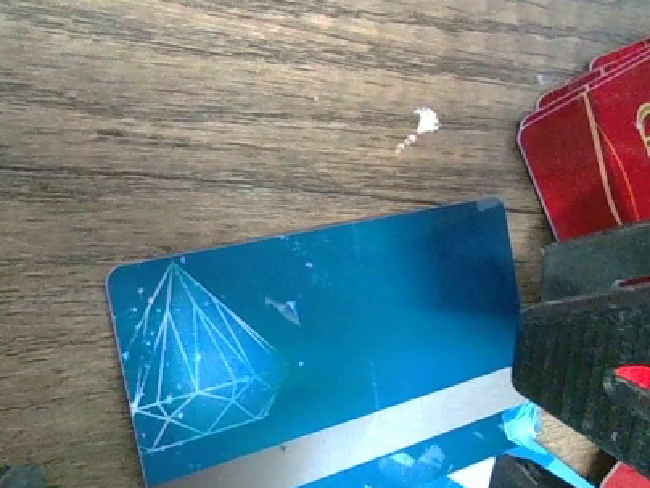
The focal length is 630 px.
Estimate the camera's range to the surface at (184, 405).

Roughly 10.4cm from the viewpoint.

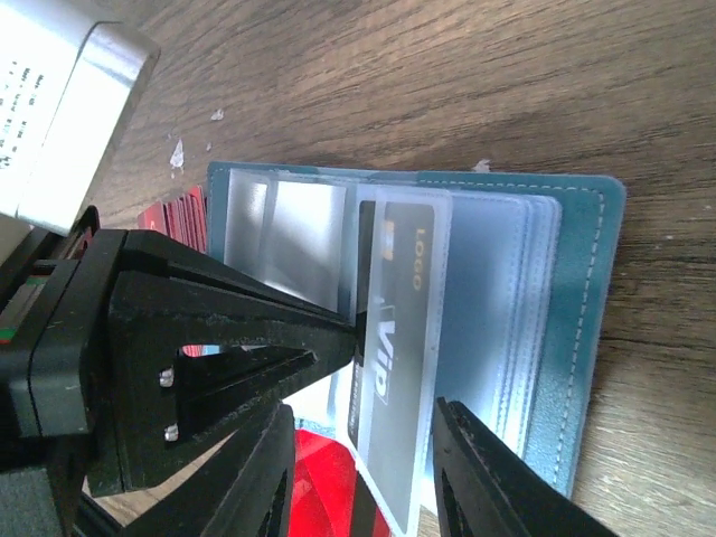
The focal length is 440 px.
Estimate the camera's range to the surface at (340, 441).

Roughly 16.4cm from the viewpoint.

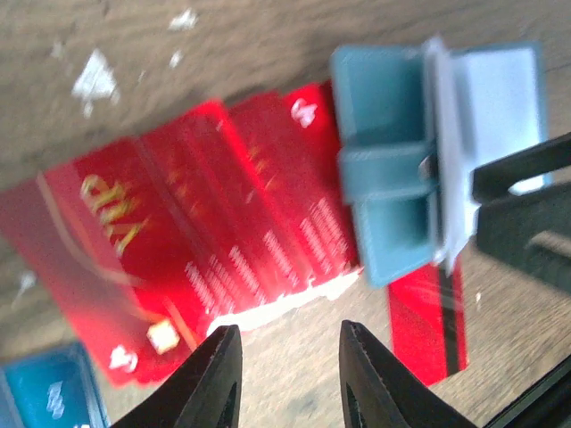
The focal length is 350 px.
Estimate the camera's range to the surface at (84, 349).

Roughly 13.4cm from the viewpoint.

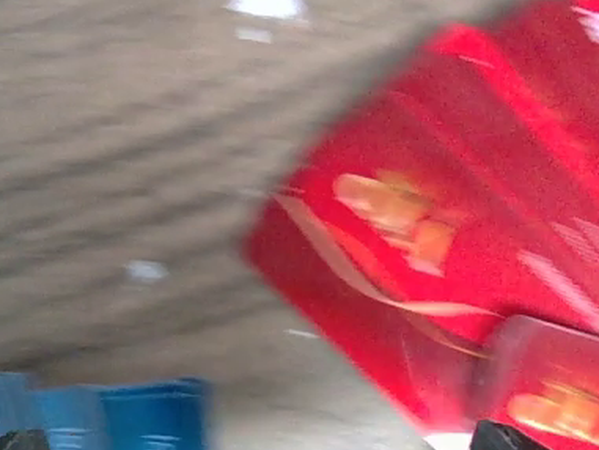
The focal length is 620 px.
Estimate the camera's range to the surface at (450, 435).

Roughly 15.3cm from the viewpoint.

